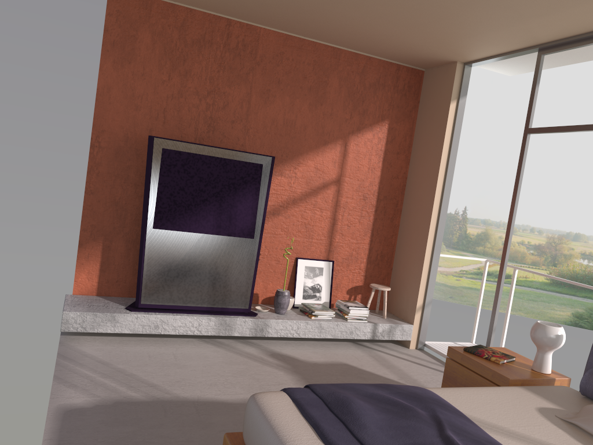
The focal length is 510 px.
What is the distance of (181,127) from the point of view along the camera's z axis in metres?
5.06

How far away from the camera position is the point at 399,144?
5.99m

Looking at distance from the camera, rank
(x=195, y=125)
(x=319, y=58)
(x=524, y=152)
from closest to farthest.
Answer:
(x=524, y=152) → (x=195, y=125) → (x=319, y=58)

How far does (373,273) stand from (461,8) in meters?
3.08

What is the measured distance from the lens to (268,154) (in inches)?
213

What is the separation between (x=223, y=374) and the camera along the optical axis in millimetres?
4188

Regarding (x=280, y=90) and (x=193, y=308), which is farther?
(x=280, y=90)

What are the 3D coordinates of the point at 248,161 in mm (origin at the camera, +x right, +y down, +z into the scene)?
(-465, -588, 4943)

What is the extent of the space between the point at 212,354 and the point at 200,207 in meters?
1.34

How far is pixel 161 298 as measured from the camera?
470 cm

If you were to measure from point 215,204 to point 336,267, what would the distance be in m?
1.74

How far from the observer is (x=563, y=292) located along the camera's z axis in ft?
67.3

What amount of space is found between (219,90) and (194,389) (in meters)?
2.89

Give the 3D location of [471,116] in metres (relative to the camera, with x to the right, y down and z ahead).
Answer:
(7.30, -4.43, 21.41)

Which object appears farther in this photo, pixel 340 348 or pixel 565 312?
pixel 565 312

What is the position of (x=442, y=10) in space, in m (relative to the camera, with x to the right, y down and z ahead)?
(1.17, -1.70, 4.11)

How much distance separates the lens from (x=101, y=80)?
4.74 metres

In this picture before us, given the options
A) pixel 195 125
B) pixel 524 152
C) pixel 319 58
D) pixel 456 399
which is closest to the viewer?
pixel 456 399

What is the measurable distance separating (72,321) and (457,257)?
4010 mm

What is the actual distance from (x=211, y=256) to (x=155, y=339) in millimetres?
921

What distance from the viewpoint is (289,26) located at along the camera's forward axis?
202 inches

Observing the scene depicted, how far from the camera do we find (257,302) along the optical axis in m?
5.58
